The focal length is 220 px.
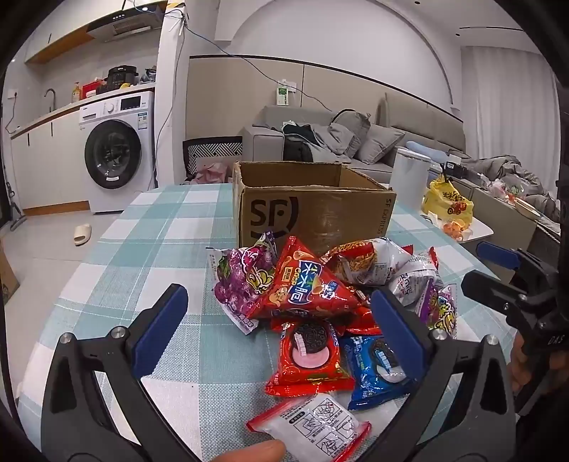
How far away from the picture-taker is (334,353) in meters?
0.139

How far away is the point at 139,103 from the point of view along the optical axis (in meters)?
1.043

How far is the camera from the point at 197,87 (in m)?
1.544

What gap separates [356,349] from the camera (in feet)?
0.497

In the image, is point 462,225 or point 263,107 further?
point 263,107

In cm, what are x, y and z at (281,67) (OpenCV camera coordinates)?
(2.6, -139.3, 161.0)

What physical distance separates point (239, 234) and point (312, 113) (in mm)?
1843

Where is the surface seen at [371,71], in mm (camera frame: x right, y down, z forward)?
(993, -1607, 1761)

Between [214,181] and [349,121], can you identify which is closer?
[349,121]

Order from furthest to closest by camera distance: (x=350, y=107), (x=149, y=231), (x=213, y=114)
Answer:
(x=350, y=107) > (x=213, y=114) > (x=149, y=231)

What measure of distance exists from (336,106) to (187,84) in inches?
55.17

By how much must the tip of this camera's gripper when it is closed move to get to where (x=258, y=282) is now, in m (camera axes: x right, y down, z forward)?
(-0.019, 0.024, 0.079)

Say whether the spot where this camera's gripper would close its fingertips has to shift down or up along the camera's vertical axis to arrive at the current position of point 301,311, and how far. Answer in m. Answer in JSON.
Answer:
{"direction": "down", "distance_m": 0.033}

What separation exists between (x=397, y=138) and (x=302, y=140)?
0.842m

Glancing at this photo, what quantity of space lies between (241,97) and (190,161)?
28.54 inches

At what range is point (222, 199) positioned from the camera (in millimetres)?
470

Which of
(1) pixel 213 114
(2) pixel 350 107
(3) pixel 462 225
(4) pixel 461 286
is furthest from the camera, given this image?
(2) pixel 350 107

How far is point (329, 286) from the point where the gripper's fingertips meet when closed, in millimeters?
48

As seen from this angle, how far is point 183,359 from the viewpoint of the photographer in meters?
0.151

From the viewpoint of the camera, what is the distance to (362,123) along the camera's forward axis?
1.468m

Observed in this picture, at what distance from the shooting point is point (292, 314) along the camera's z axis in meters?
0.171

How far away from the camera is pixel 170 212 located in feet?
1.325

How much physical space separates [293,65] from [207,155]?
115.5 centimetres

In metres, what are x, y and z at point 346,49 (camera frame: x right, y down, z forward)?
(0.690, -1.748, 1.620)

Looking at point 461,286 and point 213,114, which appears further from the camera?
point 213,114

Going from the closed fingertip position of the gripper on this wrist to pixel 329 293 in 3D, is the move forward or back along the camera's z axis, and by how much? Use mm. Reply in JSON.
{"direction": "forward", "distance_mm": 22}

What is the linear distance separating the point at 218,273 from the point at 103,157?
1589 mm
